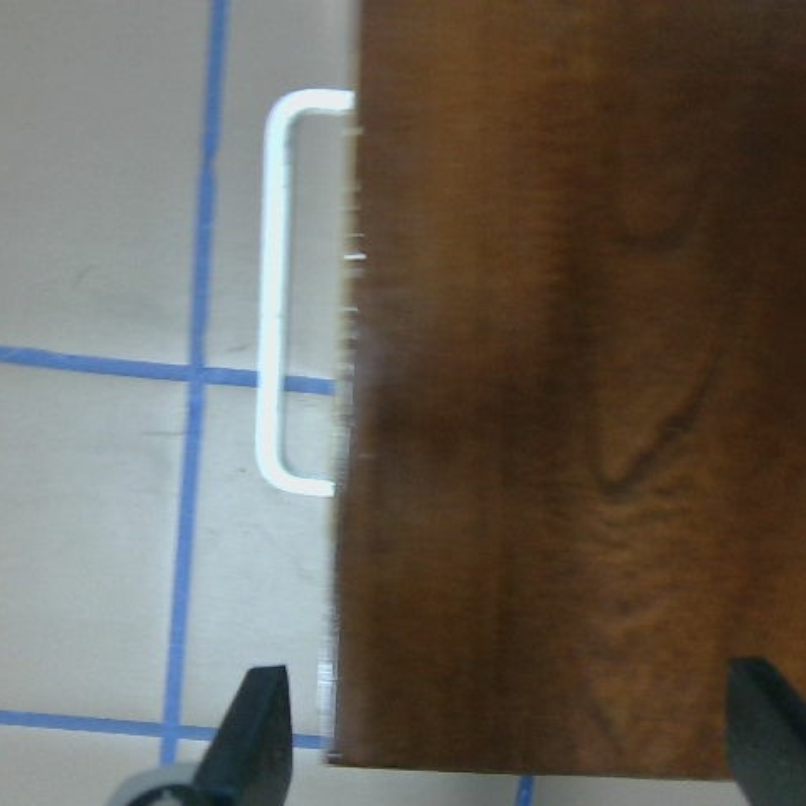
Robot, how far forward along the tool axis is the white handle from your fingertips?
a: 32.4 cm b: 46.9 cm c: 22.4 cm
a
how to center the jaws on the white handle? left or right, up or down, how much
a: 9.6 cm left; 20.2 cm up b: 9.6 cm right; 20.2 cm down c: 9.6 cm left; 20.2 cm down d: 9.6 cm right; 20.2 cm up
a
